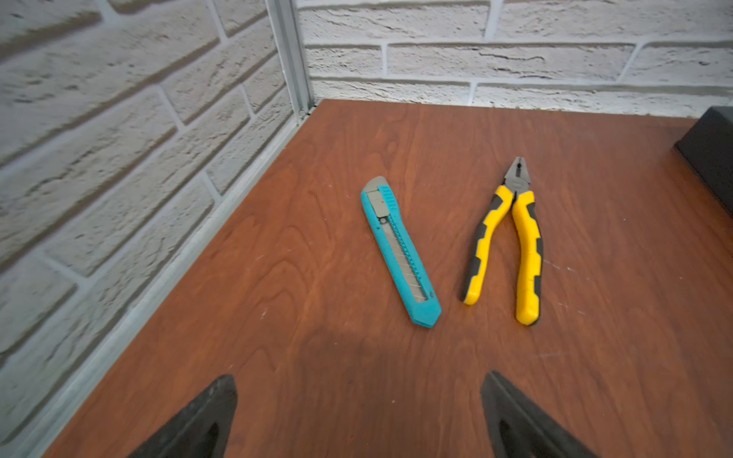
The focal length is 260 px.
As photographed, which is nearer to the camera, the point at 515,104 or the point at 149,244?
the point at 149,244

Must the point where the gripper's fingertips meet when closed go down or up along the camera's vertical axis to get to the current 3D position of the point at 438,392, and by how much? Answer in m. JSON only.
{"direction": "down", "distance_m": 0.044}

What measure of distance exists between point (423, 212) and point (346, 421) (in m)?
0.181

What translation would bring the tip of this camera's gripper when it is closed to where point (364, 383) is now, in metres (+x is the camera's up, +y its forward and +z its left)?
(-0.042, 0.077, -0.002)

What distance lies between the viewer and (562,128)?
0.333 m

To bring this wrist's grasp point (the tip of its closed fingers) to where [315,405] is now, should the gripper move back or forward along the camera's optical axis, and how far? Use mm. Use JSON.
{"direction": "forward", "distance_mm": 72}

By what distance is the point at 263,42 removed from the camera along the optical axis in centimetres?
36.7

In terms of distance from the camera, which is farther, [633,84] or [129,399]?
[633,84]

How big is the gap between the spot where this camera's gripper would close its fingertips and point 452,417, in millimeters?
98

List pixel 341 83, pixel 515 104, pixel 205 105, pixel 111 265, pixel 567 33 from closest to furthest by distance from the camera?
pixel 111 265 < pixel 205 105 < pixel 567 33 < pixel 515 104 < pixel 341 83

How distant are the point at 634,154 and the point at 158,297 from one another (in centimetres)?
55.0

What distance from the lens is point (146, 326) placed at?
215 mm

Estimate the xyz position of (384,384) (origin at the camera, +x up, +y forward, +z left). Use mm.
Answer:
(-93, 171, -15)

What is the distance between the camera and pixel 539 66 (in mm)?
366

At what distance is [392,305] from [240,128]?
313mm

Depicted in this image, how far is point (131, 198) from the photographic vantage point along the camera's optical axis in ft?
0.805

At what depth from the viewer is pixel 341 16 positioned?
40.8 centimetres

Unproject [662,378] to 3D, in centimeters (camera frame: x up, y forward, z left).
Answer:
(-8.3, 16.0, -18.9)

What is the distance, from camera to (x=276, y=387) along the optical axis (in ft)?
0.577

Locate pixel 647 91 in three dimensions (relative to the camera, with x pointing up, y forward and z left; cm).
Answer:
(18.3, 34.7, -38.6)

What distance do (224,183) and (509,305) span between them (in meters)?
0.355

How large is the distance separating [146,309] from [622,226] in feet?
1.549

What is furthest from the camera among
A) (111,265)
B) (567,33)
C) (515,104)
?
(515,104)

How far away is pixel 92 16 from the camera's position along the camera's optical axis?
0.195 m

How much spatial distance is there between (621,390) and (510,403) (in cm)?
14.6

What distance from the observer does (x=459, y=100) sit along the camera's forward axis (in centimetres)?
42.8

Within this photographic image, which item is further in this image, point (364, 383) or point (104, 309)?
point (104, 309)
